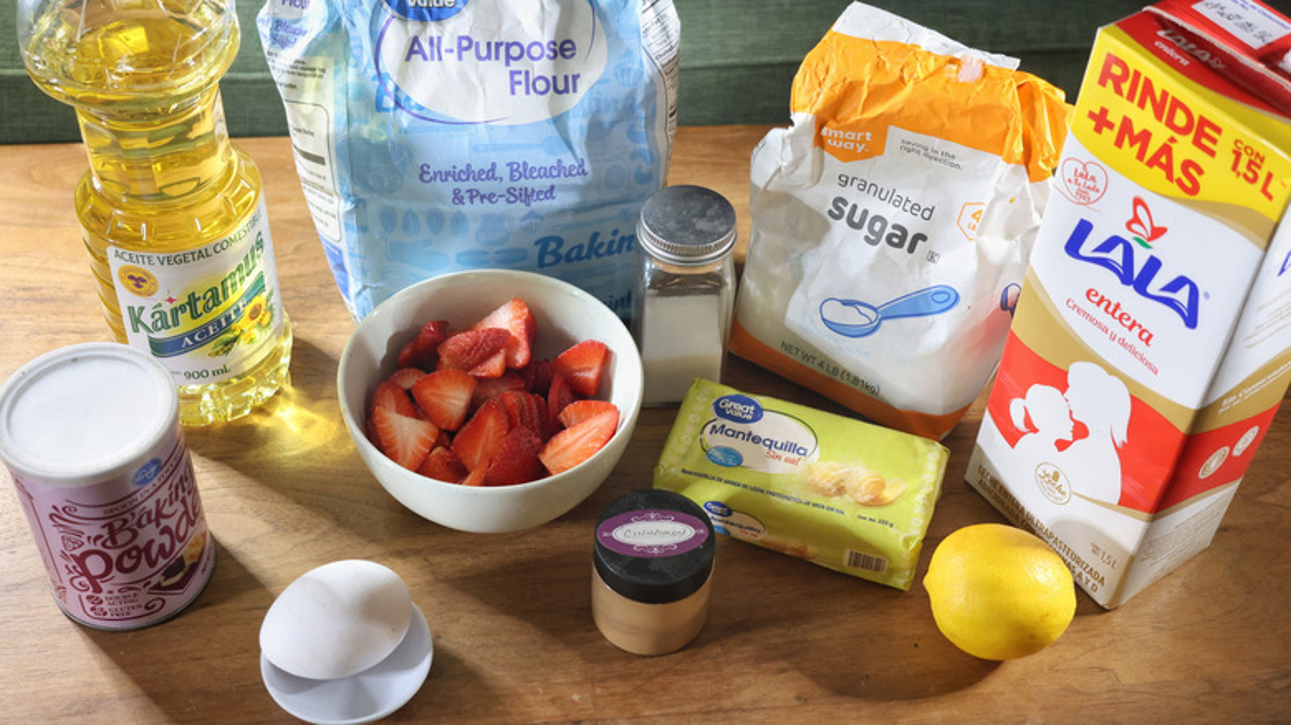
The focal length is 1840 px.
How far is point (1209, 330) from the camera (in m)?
0.671
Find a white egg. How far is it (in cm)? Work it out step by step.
Location: (336, 619)
Opposite edges: (260, 649), (407, 591)
Size in the image = √((407 - 260)² + (649 - 591)²) = 158 px
Physical size ≈ 6.1 cm
Depth = focal length × physical size / size in the image = 1840 × 6.1 / 158 = 71.0 cm
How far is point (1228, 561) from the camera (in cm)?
78.1
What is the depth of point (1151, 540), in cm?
74.3
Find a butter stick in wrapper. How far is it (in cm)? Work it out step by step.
Location: (806, 482)
Opposite edges: (671, 436), (926, 522)
Size in the image = √((926 - 671)² + (522 - 436)²) = 269 px
Physical size ≈ 11.3 cm
Depth = focal length × physical size / size in the image = 1840 × 11.3 / 269 = 77.3 cm
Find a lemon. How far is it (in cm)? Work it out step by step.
Location: (998, 591)
Opposite edges: (929, 563), (1070, 619)
Size in the image = √((1070 - 929)² + (619 - 563)²) = 152 px
Physical size ≈ 5.9 cm
Depth = focal length × physical size / size in the image = 1840 × 5.9 / 152 = 71.4 cm
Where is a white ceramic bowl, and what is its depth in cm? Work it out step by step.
Location: (551, 340)
Opposite edges: (336, 386), (638, 396)
Size in the image = √((638 - 336)² + (396 - 386)²) = 302 px
Physical size ≈ 13.1 cm
Depth = focal length × physical size / size in the image = 1840 × 13.1 / 302 = 79.8 cm
